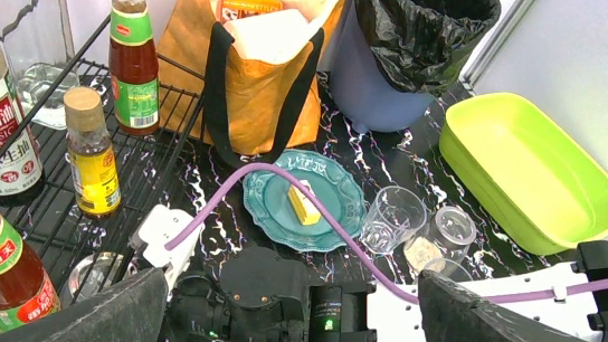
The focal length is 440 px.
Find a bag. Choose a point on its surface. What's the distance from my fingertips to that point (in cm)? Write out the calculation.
Where the fingertips would meet: at (289, 276), depth: about 14.9 cm
Bag: at (257, 87), depth: about 56.7 cm
Ahead = object depth - fingertip depth = 56.7 - 14.9 = 41.8 cm
Right of the fingertips: about -4.8 cm
Down from the fingertips: about -19.1 cm
Total distance = sqrt(ahead^2 + right^2 + down^2) = sqrt(41.8^2 + (-4.8)^2 + (-19.1)^2) = 46.2 cm
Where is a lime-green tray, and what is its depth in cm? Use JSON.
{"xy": [543, 188], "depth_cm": 90.4}
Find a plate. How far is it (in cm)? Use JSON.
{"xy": [267, 203], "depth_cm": 70.6}
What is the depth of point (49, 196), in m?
0.62
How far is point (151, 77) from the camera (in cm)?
48.6
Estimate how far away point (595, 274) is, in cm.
33.4
